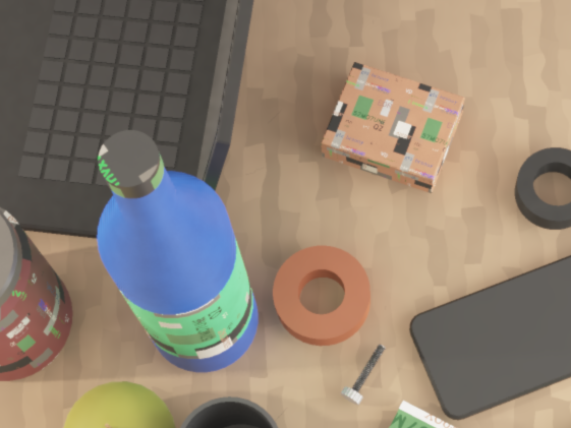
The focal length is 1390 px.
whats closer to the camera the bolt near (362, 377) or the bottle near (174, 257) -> bottle
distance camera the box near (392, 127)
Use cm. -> 97.2
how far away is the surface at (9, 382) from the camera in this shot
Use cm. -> 95.7
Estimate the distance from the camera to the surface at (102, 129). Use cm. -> 100.3
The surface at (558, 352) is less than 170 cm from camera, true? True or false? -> True
